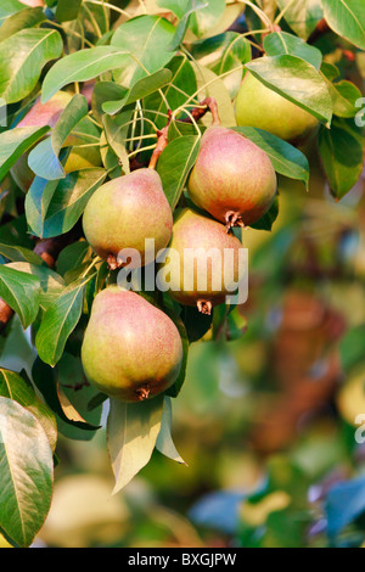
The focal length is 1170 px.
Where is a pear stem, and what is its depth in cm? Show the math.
Position in the image: (161, 143)
Endpoints: (151, 168), (170, 111)
Size in the image = √((170 - 151)² + (168 - 111)²) = 60 px
Actual size ≈ 4.1 cm
Distance from the camera = focal length · actual size / size in the image = 1170 · 4.1 / 60 = 80.0 cm
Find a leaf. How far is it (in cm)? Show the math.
Position in the image: (132, 436)
Endpoints: (117, 492), (141, 402)
Size in the image = √((141 - 117)² + (492 - 402)²) = 93 px
Actual size ≈ 6.2 cm
Distance from the camera = focal length · actual size / size in the image = 1170 · 6.2 / 93 = 78.0 cm
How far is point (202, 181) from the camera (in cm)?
75.3
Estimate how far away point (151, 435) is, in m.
0.779
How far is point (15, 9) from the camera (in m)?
0.900
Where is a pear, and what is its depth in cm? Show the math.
Position in the image: (130, 347)
Endpoints: (106, 289), (151, 397)
Size in the image = √((151 - 106)² + (397 - 289)²) = 117 px
Actual size ≈ 7.3 cm
Distance from the camera = focal length · actual size / size in the image = 1170 · 7.3 / 117 = 73.0 cm
